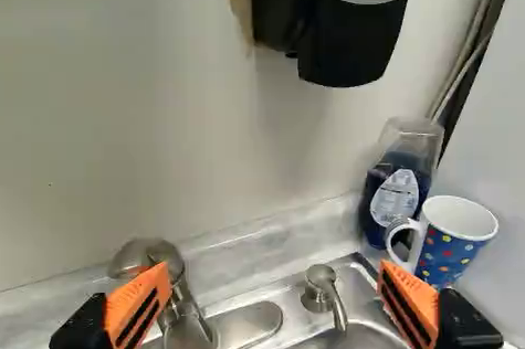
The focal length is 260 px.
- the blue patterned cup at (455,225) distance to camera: 344 mm
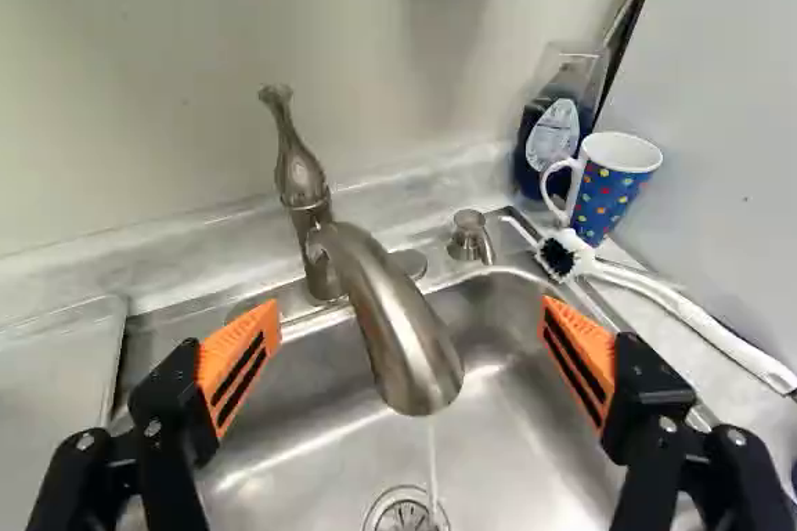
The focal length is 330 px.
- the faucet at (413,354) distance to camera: 179 mm
